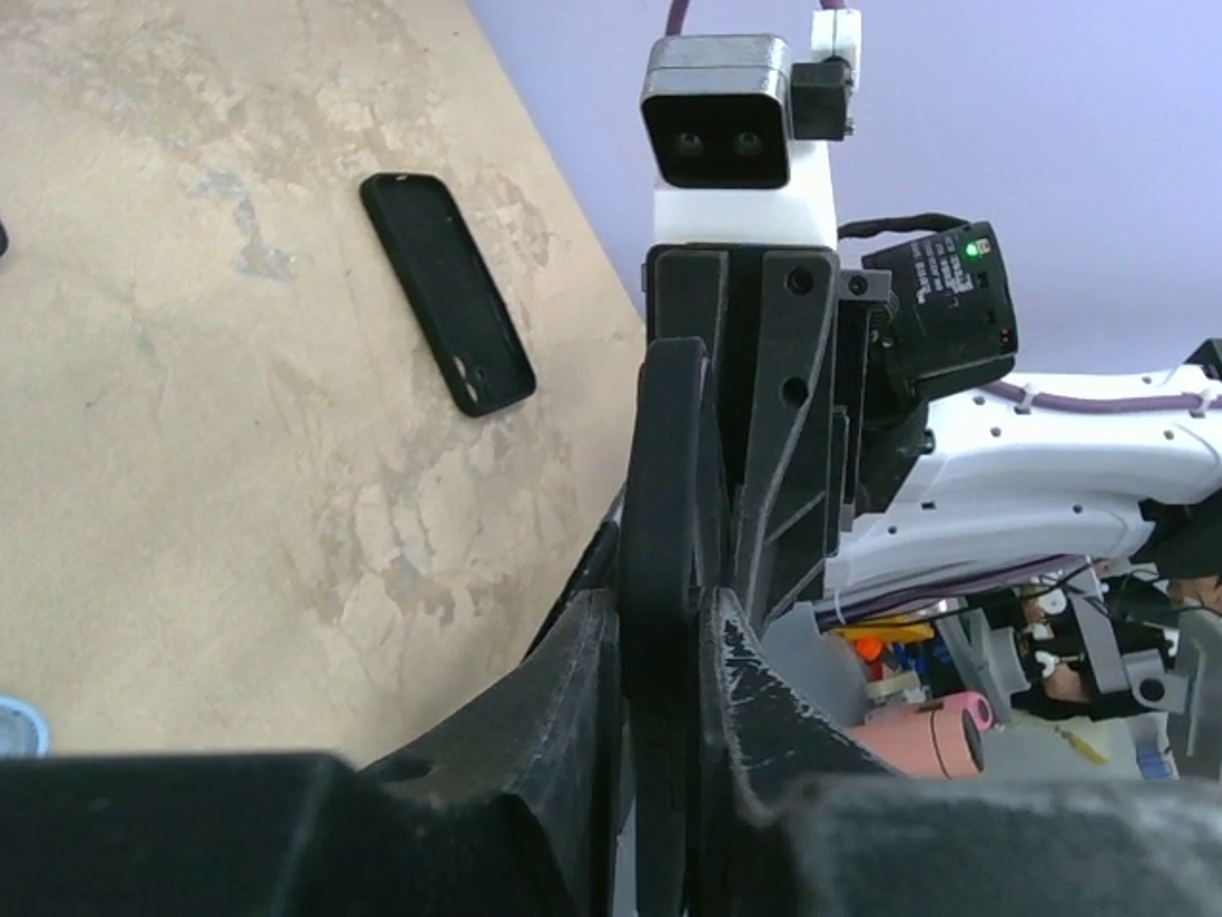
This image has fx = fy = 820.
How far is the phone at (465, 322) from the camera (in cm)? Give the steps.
Actual size ≈ 15.2 cm
Edge pixels: (397, 174), (504, 407)
Size in pixels = √((504 − 397)² + (407 − 174)²) = 256 px
Distance from the camera = focal length × actual size ÷ size in pixels = 820 × 15.2 ÷ 256 = 48.7 cm
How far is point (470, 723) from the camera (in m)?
0.085
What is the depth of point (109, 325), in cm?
31.3
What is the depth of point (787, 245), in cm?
25.2
